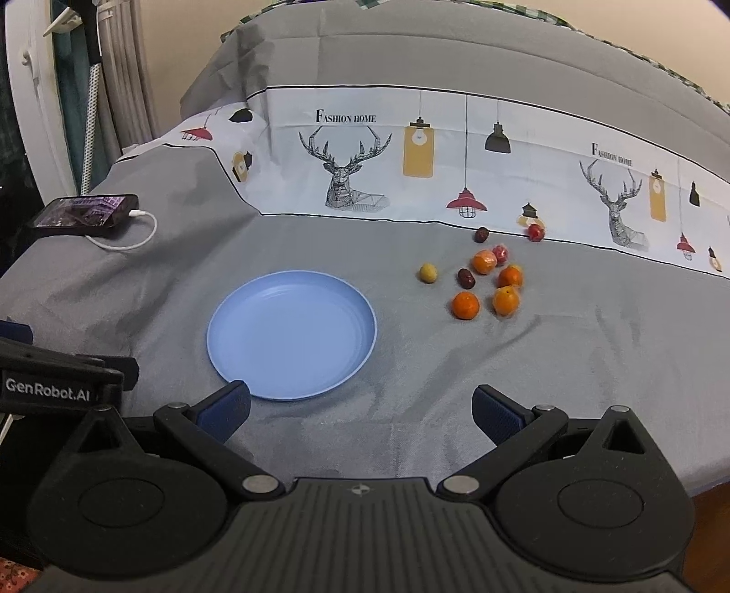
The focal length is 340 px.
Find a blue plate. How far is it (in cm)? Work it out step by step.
Position in the image: (228, 361)
Endpoints: (206, 335), (376, 335)
Size in pixels = 376 - 206 = 170 px
Physical size ≈ 20.1 cm
Depth = focal length · physical size / size in pixels = 340 · 20.1 / 170 = 40.2 cm
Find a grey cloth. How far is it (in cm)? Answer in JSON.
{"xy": [570, 365], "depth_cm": 37.6}
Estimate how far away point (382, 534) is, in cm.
4.5
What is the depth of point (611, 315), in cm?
44.0
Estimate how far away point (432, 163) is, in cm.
64.8
